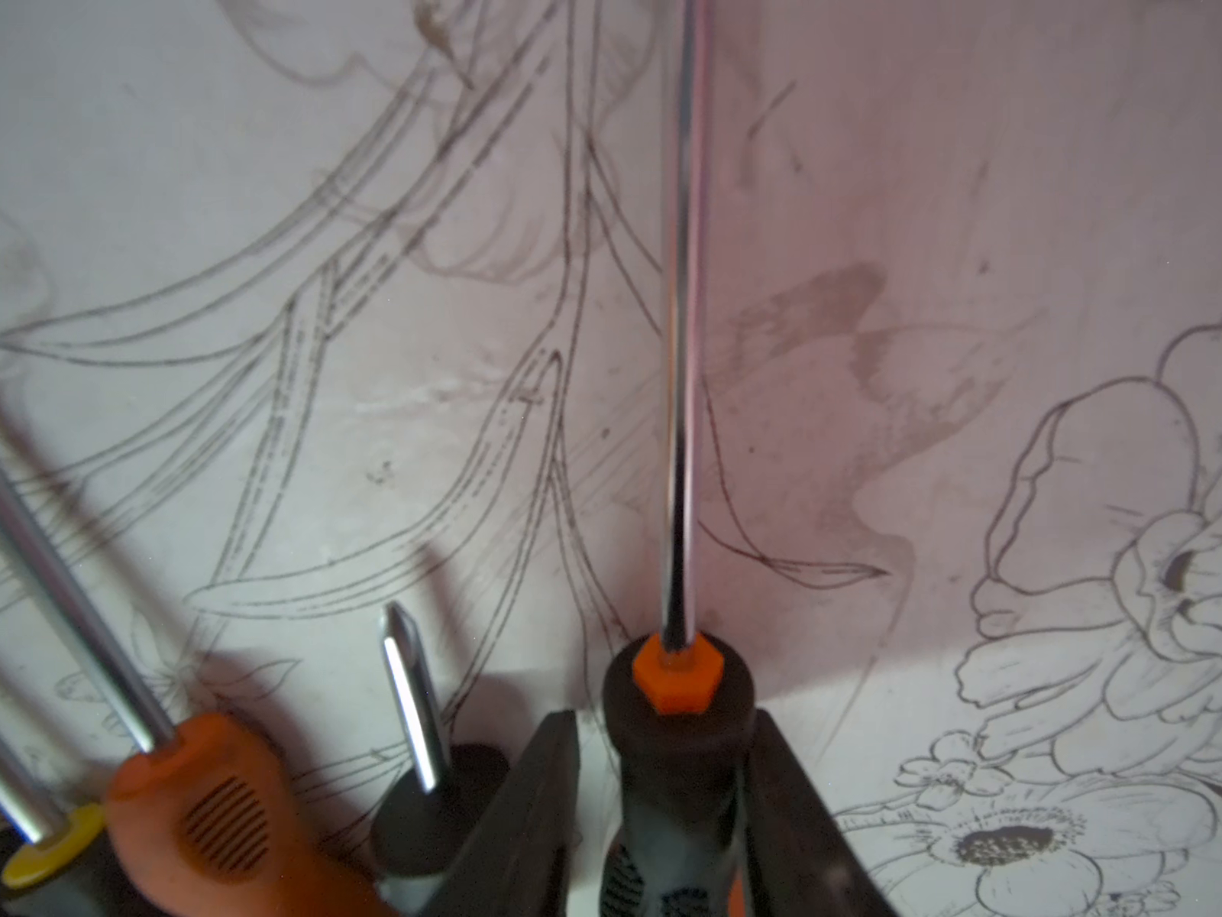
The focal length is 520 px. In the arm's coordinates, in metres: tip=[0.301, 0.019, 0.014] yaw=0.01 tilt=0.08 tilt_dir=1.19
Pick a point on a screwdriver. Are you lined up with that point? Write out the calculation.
Screwdriver: pixel (212, 838)
Spot straight below the gripper: (659, 743)
Error right in the picture ≈ -0.078 m
Error up in the picture ≈ -0.009 m
Picture right, in the arm's axes = (cos(yaw), sin(yaw)) = (cos(0.01), sin(0.01)) = (1.000, 0.010)
Picture up, in the arm's axes = (-sin(yaw), cos(yaw)) = (-0.010, 1.000)
Move = error right × picture right + error up × picture up = -0.078 × (1.000, 0.010) + (-0.009) × (-0.010, 1.000) = (-0.078, -0.010) m
Target = tip + move = (0.301, 0.019) + (-0.078, -0.010) = (0.223, 0.009) m
Distance to move = √((-0.078)² + (-0.010)²) = 0.079 m
Lined up (within 0.02 m)? 0.079 ≥ 0.02, so no
